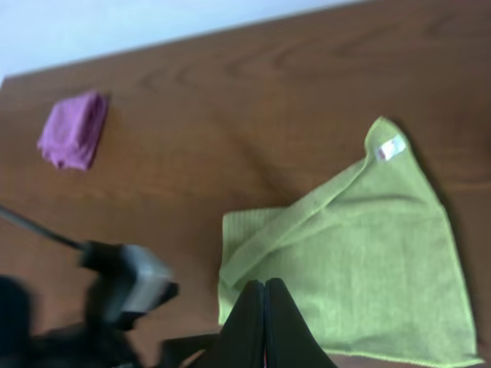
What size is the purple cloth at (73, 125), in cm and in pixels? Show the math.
Real size: about 15.5 cm
Edges: (60, 168), (83, 94)
Size in pixels = sqrt((83 - 60)^2 + (168 - 94)^2) = 77 px
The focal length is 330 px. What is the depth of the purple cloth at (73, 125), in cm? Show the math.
Distance from the camera = focal length * real size / size in pixels = 330 * 15.5 / 77 = 66.4 cm
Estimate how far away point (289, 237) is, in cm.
44.7
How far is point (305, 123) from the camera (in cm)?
50.3
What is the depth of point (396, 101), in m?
0.464
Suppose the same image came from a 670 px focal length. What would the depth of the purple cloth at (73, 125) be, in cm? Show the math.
Distance from the camera = focal length * real size / size in pixels = 670 * 15.5 / 77 = 134.9 cm
